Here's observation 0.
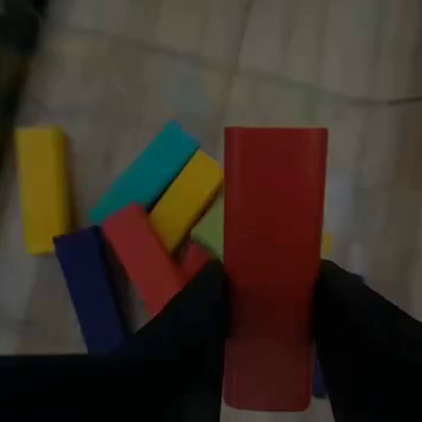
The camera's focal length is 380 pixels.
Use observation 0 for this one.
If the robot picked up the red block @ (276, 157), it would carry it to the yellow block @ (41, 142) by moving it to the left in the frame.
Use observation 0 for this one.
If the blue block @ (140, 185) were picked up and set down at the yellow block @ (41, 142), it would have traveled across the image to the left.
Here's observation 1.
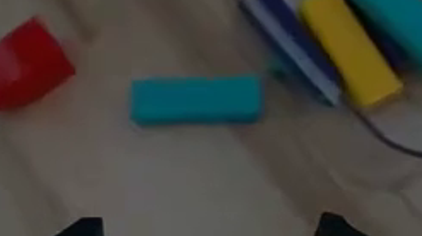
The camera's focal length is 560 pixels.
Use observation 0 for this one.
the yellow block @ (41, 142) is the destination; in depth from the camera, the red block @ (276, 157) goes farther
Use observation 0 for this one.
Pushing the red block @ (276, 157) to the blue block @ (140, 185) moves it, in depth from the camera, farther
